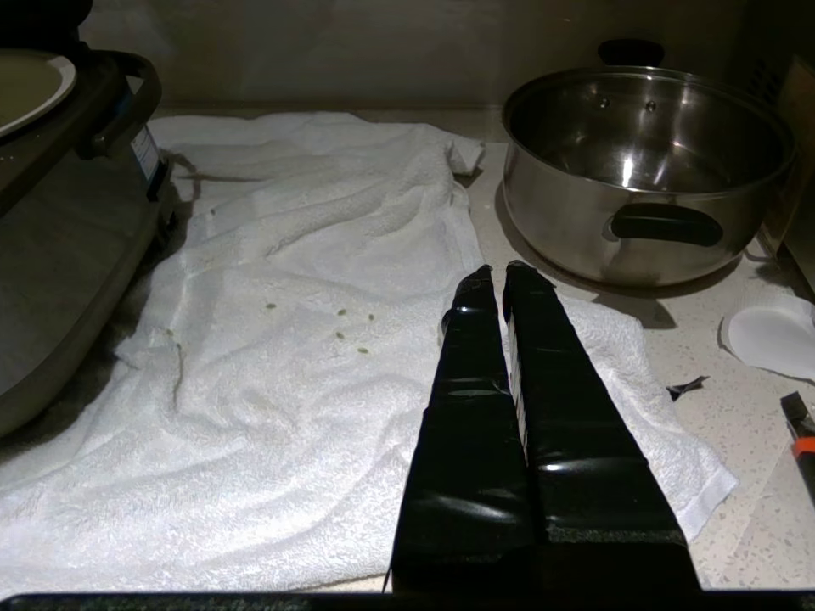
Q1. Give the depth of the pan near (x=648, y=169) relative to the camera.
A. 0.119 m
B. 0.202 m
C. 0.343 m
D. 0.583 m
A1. D. 0.583 m

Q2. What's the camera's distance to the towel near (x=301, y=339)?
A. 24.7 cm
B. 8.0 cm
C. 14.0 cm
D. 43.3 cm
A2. D. 43.3 cm

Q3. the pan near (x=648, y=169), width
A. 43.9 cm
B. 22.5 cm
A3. B. 22.5 cm

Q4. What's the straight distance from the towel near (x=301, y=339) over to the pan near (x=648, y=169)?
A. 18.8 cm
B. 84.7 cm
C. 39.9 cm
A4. C. 39.9 cm

